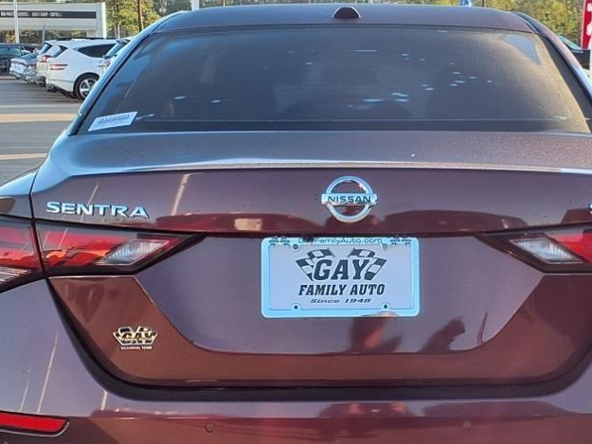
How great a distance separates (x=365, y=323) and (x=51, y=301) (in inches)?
29.0

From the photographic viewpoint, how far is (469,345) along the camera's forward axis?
2.25 meters

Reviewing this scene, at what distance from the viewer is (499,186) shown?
2.27 meters

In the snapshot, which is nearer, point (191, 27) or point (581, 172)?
point (581, 172)

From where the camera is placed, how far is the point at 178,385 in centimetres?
231

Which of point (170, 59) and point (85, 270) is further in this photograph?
point (170, 59)

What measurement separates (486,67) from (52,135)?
1559 centimetres

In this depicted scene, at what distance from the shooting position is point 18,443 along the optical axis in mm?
2368

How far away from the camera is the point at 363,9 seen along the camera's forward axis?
12.2ft

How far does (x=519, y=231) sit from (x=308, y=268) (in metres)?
0.49

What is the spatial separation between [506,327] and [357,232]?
0.41 metres

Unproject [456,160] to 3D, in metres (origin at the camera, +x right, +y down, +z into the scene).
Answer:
(0.38, -0.14, 2.34)

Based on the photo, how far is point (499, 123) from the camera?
2.84m

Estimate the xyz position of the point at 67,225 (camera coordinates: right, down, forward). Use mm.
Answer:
(-528, 10, 2359)

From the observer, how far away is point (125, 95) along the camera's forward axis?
10.6 feet

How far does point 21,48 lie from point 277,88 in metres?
58.9

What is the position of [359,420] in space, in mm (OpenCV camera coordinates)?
(143, 448, 2230)

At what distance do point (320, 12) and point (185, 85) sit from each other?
692 mm

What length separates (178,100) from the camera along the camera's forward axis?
3.13 m

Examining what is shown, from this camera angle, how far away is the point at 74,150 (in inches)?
105

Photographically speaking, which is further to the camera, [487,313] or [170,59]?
[170,59]
